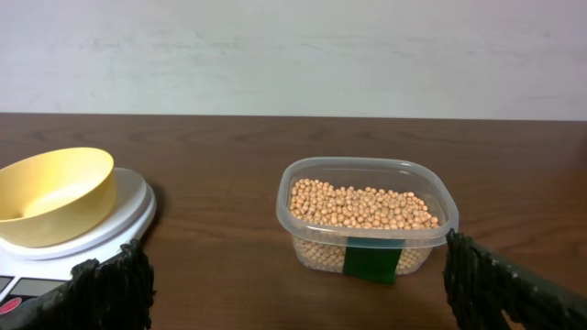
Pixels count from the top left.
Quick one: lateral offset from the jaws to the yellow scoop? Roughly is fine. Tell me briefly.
26 cm left, approximately.
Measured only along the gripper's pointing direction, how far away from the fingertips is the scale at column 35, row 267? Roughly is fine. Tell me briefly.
13 cm forward.
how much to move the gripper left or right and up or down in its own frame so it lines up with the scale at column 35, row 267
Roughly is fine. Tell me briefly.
Move the gripper 24 cm left and 13 cm down.
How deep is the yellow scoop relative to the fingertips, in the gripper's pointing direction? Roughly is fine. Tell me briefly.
21 cm in the pointing direction.
